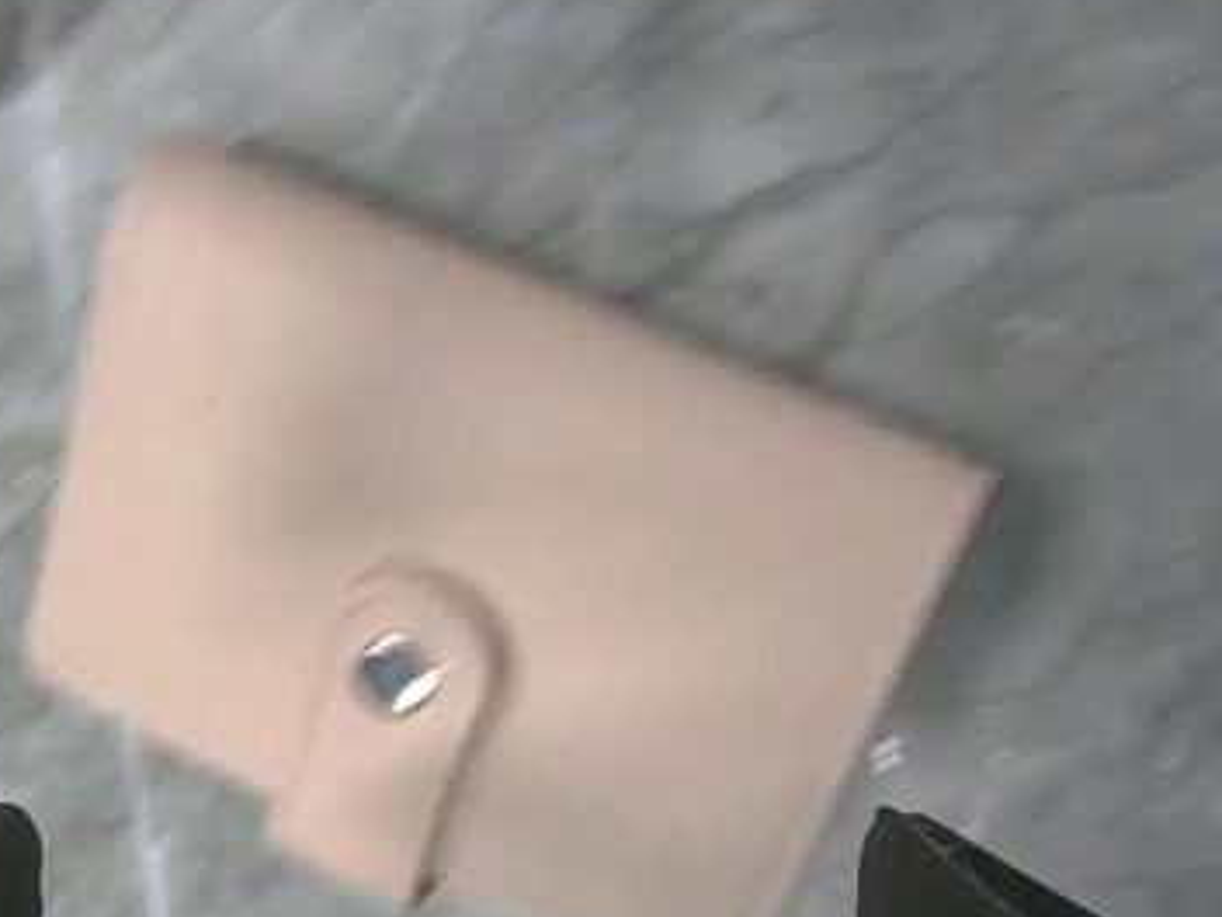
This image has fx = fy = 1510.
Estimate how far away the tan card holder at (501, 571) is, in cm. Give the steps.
True span ~ 10.5 cm
Opposite edges: (73, 429), (858, 756)
Span in pixels = sqrt((858 - 73)**2 + (756 - 429)**2) = 850 px
Distance from the camera = focal length * true span / span in pixels = 1510 * 10.5 / 850 = 18.7 cm
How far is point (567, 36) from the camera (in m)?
0.172
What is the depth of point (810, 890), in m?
0.194
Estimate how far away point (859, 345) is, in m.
0.172
